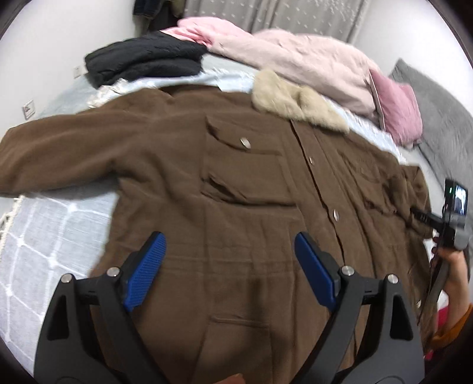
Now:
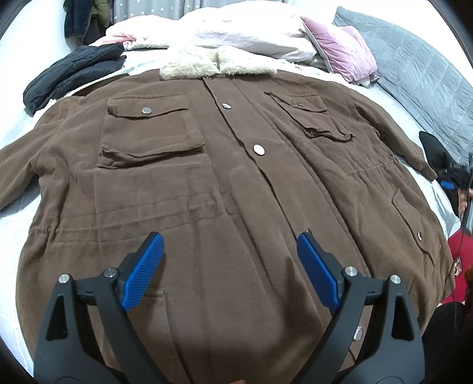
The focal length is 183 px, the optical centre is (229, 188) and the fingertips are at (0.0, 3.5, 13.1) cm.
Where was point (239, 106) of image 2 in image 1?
[321, 163]
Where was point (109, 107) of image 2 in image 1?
[210, 126]
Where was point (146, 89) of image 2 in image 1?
[243, 116]
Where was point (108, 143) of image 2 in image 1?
[214, 171]
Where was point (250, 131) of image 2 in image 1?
[329, 194]
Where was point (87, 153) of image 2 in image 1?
[190, 174]
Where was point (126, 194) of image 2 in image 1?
[238, 234]
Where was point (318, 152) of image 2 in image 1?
[371, 224]
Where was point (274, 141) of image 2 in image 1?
[344, 209]
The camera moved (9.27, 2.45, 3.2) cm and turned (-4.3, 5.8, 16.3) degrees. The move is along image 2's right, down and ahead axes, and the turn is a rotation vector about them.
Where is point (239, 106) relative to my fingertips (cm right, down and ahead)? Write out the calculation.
Same point in image 1: (321, 163)
Lens distortion: too large to triangulate
Depth: about 25.2 cm
Right of the camera: about 1.5 cm
Down from the camera: about -12.2 cm
From the fingertips = (right, down, depth) - fingertips = (1.5, -12.2, 25.2) - (0.0, 3.5, 13.1) = (1.5, -15.7, 12.1) cm
Between the fingers? no
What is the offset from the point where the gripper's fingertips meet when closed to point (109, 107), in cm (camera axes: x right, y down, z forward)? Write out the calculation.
Same point in image 1: (210, 126)
Lens distortion: too large to triangulate
Depth: about 19.7 cm
Right of the camera: about -17.0 cm
Down from the camera: about -11.5 cm
From the fingertips = (right, down, depth) - fingertips = (-17.0, -11.5, 19.7) - (0.0, 3.5, 13.1) = (-17.0, -15.0, 6.6) cm
Between the fingers? no
